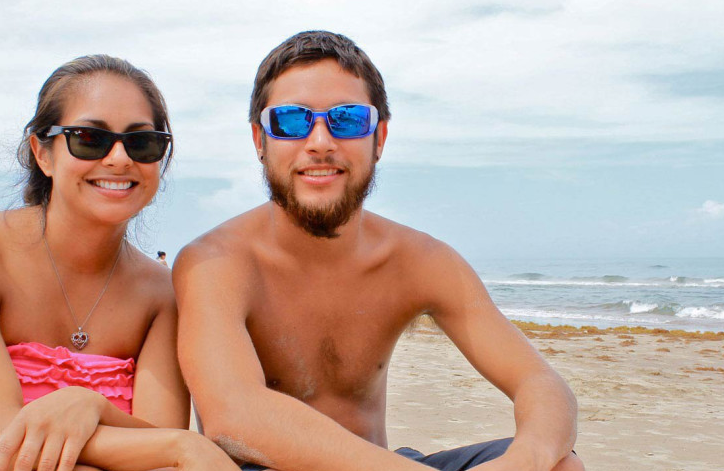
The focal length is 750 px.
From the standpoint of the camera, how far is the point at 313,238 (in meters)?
2.81

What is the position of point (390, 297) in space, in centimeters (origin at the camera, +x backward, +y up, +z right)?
(-294, -24, 11)

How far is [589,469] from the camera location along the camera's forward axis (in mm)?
4911

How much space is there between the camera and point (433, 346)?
11775 mm

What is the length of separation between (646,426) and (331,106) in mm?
4761

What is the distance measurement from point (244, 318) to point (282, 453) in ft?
1.84

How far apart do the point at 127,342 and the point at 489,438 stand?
3551 millimetres

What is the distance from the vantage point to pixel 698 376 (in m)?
9.08

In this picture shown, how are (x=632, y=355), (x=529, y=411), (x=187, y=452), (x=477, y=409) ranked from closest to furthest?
(x=187, y=452)
(x=529, y=411)
(x=477, y=409)
(x=632, y=355)

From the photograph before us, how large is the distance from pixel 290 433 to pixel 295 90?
4.15 feet

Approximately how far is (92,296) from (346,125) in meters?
1.12

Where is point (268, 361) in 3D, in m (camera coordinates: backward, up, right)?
(-2.82, -0.48, -0.35)

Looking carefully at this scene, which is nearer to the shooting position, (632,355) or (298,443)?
(298,443)

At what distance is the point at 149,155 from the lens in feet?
8.58

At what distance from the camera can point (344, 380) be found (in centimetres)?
291

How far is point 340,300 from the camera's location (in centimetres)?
288

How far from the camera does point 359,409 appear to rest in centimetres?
297

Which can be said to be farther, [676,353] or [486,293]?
[676,353]

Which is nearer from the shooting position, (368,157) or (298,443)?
(298,443)

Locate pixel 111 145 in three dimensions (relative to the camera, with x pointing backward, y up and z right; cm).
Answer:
(-255, 31, -85)

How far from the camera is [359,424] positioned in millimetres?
2940

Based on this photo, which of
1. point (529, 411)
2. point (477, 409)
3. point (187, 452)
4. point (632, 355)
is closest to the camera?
point (187, 452)

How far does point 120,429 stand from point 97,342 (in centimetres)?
69
